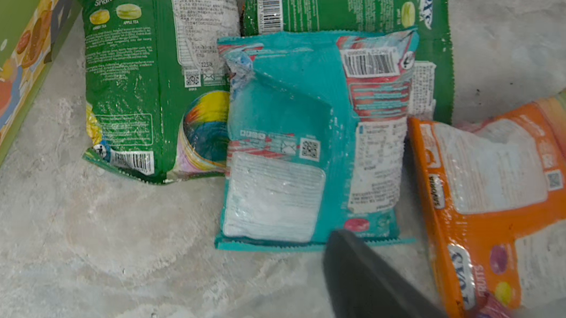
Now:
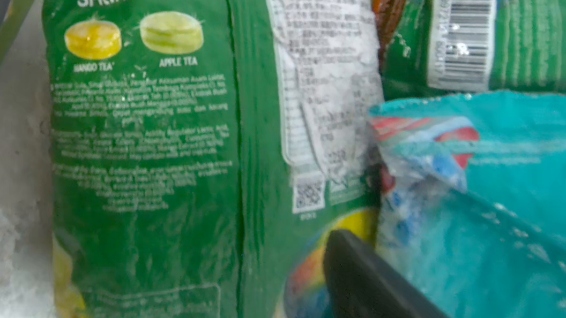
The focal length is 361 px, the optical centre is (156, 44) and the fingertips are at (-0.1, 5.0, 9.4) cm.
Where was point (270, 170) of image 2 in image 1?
[171, 66]
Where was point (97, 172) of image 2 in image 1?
[101, 66]
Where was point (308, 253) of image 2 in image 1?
[193, 106]
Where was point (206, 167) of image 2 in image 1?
[142, 63]
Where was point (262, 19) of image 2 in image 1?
[168, 6]
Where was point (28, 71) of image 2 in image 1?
[77, 41]
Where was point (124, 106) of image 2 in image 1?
[110, 40]
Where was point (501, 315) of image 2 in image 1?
[276, 125]
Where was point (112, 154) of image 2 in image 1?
[106, 59]
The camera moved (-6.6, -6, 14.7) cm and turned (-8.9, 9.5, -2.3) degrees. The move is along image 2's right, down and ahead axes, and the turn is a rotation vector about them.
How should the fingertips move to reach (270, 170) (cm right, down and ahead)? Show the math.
In image 1: (171, 66)
Lens distortion: small
With the camera's turn undone = (171, 66) rotated by (8.9, -9.5, 2.3) degrees = (111, 9)
Shift in y = 9 − 170 = -161 px
Pixels from centre = 9 − 44 = -35 px
Depth = (focal length × move down − pixels from centre × move ahead) ÷ shift = (361 × (-6) − (-35) × 14.7) ÷ (-161) = (-2166 − (-514.5)) ÷ (-161) = -1651.5 ÷ (-161) = 10.3 cm
Right of the camera ≈ 3.3 cm
Down from the camera ≈ 3.4 cm
From the fingertips = (right, down, depth) − fingertips = (3.3, 3.4, 10.3) − (-0.1, 5.0, 9.4) = (3.4, -1.6, 0.9) cm
If I closed now, would that point be between the fingertips? maybe
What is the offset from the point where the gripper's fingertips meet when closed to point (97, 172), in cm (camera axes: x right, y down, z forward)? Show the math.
In image 1: (101, 66)
Lens distortion: small
With the camera's turn undone = (101, 66) rotated by (8.9, -9.5, 2.3) degrees = (37, 6)
Shift in y = 6 − 172 = -166 px
Pixels from centre = 6 − 44 = -38 px
Depth = (focal length × move down − pixels from centre × move ahead) ÷ shift = (361 × (-6) − (-38) × 14.7) ÷ (-166) = (-2166 − (-558.6)) ÷ (-166) = -1607.4 ÷ (-166) = 9.7 cm
Right of the camera ≈ -1.6 cm
Down from the camera ≈ 3.2 cm
From the fingertips = (right, down, depth) − fingertips = (-1.6, 3.2, 9.7) − (-0.1, 5.0, 9.4) = (-1.5, -1.8, 0.3) cm
If I closed now, would that point be between the fingertips? maybe
